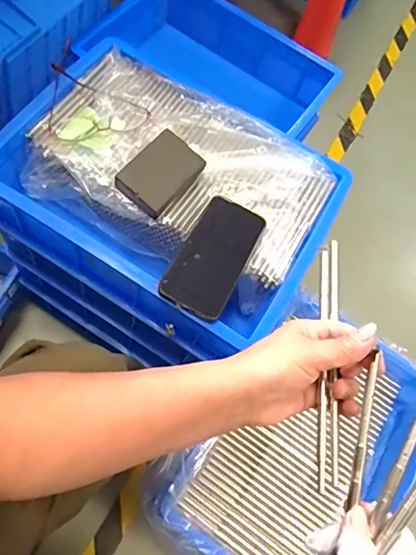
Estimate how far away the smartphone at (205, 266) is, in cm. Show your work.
Edge pixels: (242, 206), (184, 309)
Physical size across the line of sight ≈ 14.0 cm
Apparent size = √((242 - 184)² + (309 - 206)²) = 118 px
Focal length ≈ 460 px
Depth = focal length · physical size / apparent size = 460 · 14.0 / 118 = 54.6 cm
